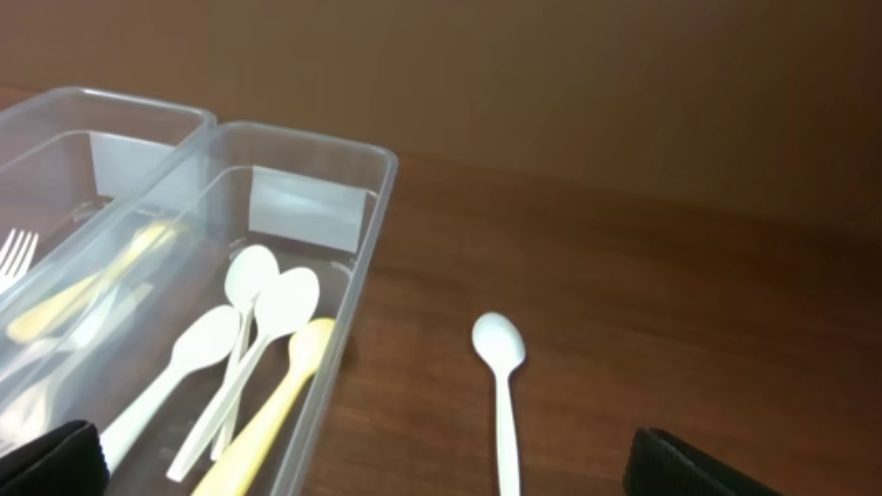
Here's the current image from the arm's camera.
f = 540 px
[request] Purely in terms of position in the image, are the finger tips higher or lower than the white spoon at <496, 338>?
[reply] lower
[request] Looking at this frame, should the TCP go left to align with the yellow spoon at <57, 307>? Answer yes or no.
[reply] yes
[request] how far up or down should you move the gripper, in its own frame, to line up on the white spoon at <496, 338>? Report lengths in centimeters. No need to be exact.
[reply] 14 cm down
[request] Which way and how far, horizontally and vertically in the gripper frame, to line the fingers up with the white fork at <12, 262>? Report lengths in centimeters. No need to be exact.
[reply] 25 cm left, then 9 cm down
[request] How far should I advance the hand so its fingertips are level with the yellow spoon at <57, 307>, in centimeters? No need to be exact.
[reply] 20 cm
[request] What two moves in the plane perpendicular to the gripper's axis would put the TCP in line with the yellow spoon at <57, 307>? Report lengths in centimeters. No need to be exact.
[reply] 18 cm left, then 9 cm down
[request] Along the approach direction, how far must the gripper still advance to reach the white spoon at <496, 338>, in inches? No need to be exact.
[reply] 10 in
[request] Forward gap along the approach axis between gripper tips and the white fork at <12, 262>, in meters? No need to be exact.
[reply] 0.27 m
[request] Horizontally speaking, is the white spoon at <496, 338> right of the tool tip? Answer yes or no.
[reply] yes
